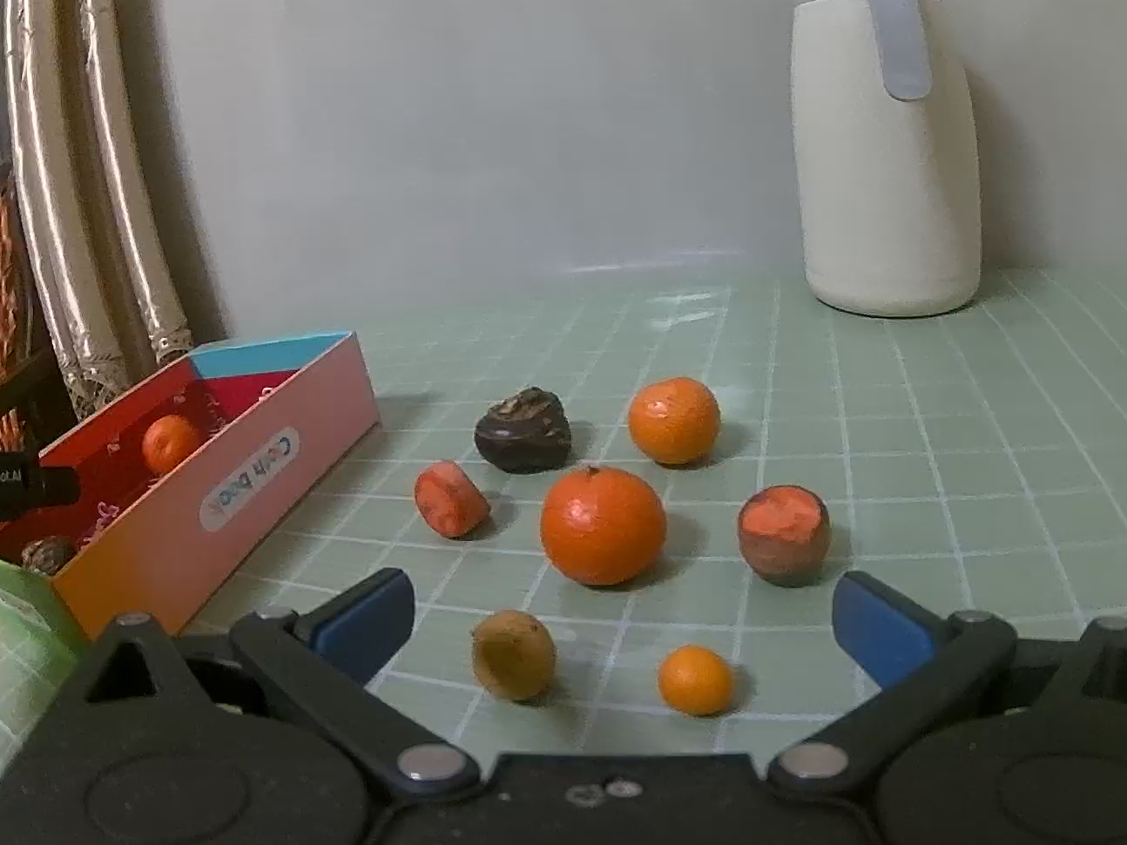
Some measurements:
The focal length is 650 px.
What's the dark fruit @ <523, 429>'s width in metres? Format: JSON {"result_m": 0.044}
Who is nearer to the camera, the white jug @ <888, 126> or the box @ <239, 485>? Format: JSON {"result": "box"}
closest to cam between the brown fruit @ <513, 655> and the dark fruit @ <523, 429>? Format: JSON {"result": "brown fruit"}
